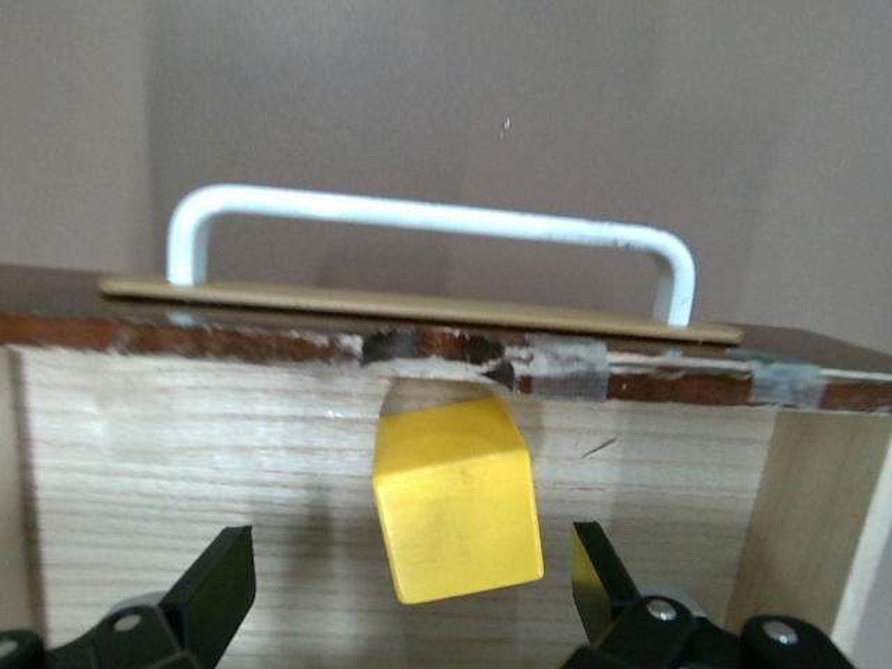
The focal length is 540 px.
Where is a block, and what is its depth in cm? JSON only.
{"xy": [459, 498], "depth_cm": 16.5}
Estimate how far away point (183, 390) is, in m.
0.201
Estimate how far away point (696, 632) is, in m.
0.100
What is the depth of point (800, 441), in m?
0.212
